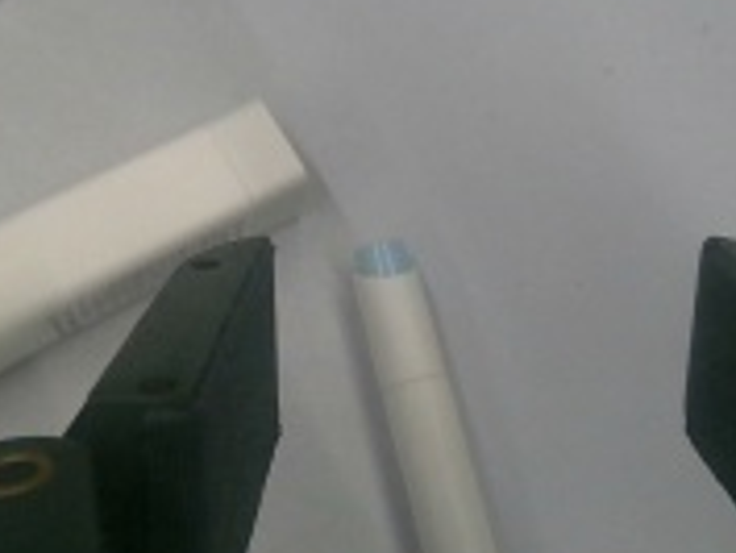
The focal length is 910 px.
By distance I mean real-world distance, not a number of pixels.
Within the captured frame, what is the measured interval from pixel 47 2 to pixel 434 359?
0.364 ft

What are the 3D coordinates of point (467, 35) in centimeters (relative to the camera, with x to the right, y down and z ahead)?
(2.3, -5.5, 20.2)

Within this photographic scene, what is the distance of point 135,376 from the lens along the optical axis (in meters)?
0.073

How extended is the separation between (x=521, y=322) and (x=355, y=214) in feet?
0.133

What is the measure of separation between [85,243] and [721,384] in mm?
107

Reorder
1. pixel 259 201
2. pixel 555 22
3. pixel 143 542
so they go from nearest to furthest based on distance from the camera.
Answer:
pixel 143 542 < pixel 259 201 < pixel 555 22

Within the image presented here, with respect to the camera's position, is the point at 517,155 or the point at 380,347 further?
the point at 517,155

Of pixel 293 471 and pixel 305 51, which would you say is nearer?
pixel 293 471

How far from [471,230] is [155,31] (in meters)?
0.079

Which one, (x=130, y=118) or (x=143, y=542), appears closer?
(x=143, y=542)

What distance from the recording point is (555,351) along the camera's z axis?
183mm

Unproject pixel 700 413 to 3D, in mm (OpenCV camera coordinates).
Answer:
(34, 14, 92)

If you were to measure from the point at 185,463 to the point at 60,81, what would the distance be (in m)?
0.139

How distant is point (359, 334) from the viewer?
17.9 centimetres

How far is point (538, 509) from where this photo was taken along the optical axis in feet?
0.570

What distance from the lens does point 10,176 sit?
17.8 cm

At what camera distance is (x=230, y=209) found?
0.529 ft

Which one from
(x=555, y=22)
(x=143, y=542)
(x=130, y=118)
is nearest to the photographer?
(x=143, y=542)

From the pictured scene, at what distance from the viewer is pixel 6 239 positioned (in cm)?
15.2

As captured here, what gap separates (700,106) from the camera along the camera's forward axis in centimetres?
20.5

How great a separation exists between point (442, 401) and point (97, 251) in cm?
6.6

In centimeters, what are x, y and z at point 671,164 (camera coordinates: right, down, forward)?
(6.8, -2.5, 19.9)

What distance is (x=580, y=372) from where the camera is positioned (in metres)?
0.183
